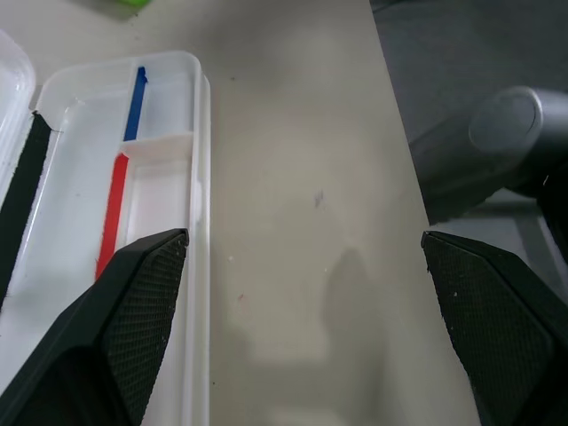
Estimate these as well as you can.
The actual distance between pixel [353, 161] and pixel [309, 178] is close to 2.6cm.
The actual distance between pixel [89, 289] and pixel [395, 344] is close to 11.5cm.
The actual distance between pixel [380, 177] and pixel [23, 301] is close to 17.5cm.
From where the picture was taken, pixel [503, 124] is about 32.8cm away.
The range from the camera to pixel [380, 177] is 18.0cm.
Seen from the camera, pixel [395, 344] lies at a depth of 13.9cm.
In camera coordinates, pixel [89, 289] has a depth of 6.8cm.
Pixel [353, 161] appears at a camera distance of 18.6cm.
